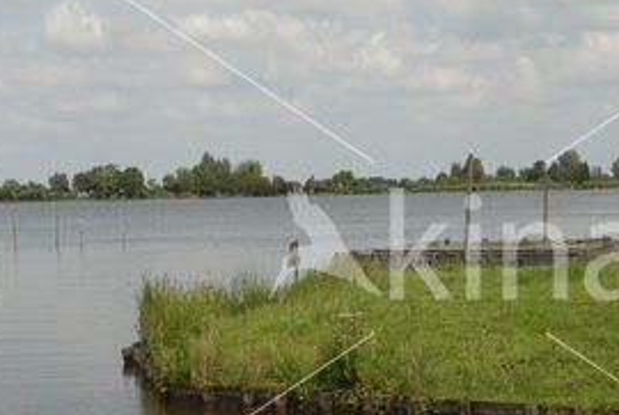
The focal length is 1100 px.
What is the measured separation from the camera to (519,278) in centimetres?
2714

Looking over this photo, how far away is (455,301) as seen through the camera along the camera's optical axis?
78.2ft

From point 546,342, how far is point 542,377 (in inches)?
59.8

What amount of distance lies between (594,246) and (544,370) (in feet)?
58.9

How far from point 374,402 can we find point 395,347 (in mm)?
1645

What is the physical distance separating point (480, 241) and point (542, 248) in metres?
3.49

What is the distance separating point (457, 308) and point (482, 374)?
14.7 ft

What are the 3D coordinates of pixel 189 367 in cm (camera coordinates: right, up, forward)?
(-233, -317, 2214)

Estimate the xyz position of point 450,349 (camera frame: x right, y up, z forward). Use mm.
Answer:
(2553, -2587, 19850)

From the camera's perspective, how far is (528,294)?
2393 cm

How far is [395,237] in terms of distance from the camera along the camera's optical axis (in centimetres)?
7182

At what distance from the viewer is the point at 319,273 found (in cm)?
2993

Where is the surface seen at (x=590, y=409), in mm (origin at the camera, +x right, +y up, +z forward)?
(4345, -3140, 16678)

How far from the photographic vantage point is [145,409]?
21.7 metres

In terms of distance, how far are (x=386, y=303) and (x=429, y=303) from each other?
3.66 ft

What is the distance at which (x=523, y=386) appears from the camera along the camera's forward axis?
1790 cm

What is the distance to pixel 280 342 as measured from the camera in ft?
72.0

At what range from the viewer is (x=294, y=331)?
2301 cm
